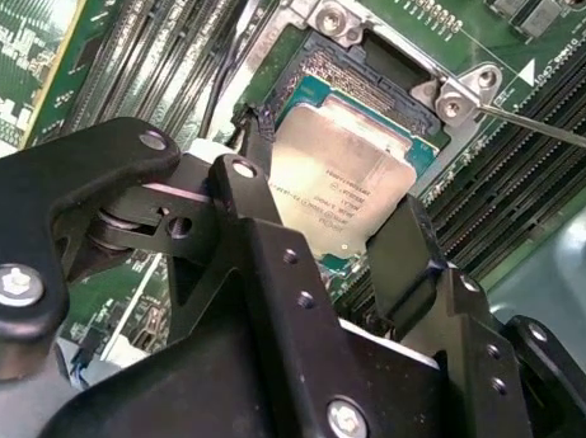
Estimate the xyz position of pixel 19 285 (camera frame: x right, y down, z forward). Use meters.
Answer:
(-0.035, 0.008, 0.064)

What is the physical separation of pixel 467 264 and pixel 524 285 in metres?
0.022

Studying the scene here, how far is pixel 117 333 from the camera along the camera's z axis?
0.165m

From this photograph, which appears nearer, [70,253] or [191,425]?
[191,425]

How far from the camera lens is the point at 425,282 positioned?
129 millimetres

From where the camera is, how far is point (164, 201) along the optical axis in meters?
0.108

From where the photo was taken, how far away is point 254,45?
153 mm

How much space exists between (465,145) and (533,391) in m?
0.087

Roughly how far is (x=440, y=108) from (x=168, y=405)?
0.417 feet

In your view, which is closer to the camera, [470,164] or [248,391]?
[248,391]

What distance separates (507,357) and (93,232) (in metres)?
0.086

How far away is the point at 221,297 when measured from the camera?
93 mm

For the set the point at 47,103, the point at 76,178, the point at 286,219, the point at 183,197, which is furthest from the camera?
the point at 286,219

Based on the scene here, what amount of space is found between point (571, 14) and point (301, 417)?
14.5 centimetres

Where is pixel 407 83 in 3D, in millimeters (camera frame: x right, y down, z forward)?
(36, -43, 159)

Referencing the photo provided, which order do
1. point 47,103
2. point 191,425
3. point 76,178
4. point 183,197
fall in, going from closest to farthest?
point 191,425 → point 76,178 → point 183,197 → point 47,103

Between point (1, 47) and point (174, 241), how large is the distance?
0.326ft

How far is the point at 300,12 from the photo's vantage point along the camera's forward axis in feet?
0.484

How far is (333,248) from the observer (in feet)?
0.536

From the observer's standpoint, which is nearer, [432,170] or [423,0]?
[423,0]

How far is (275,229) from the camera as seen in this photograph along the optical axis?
0.094 meters

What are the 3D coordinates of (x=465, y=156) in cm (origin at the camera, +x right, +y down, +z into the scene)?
(5.9, -2.1, 17.1)

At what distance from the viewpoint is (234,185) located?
4.20 inches
